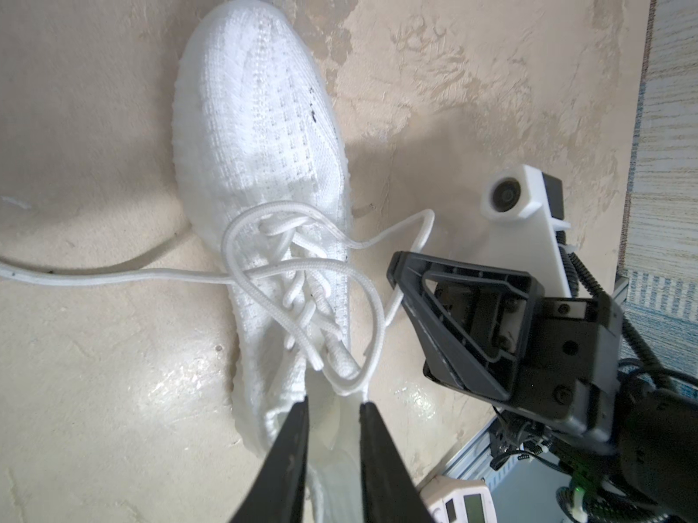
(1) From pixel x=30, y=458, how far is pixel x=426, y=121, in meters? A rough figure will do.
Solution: 0.30 meters
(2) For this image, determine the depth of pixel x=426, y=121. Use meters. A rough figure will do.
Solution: 0.23 meters
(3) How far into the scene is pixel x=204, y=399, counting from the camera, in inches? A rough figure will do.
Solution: 7 inches
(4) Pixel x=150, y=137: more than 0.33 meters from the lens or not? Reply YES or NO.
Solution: NO
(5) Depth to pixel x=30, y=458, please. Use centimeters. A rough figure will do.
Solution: 14 centimeters
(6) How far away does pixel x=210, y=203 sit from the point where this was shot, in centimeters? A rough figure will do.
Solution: 13 centimeters
